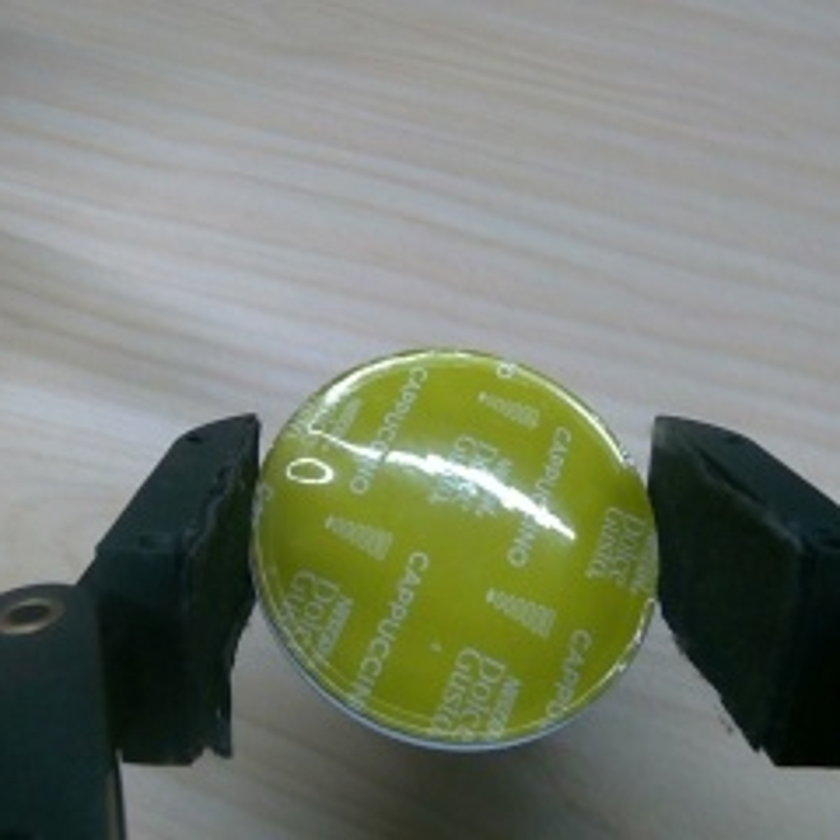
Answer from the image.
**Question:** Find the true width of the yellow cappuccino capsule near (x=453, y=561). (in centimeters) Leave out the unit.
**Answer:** 4

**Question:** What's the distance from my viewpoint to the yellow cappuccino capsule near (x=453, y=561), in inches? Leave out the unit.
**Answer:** 3

